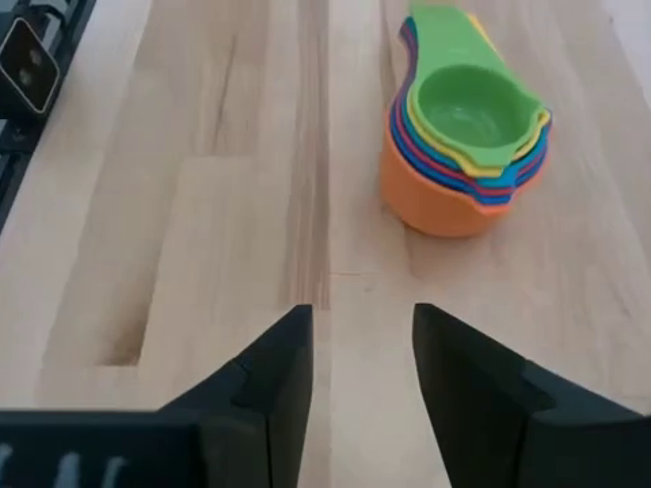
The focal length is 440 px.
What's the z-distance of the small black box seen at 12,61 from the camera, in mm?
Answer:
Roughly 250 mm
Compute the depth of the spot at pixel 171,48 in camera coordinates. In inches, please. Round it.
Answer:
Roughly 13 in
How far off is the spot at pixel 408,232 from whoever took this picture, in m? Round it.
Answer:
Roughly 0.26 m
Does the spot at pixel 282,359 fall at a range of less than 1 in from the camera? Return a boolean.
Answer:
False
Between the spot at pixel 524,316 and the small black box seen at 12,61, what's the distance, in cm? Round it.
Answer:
Roughly 32 cm
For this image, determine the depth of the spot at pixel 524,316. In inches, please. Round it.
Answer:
Roughly 9 in
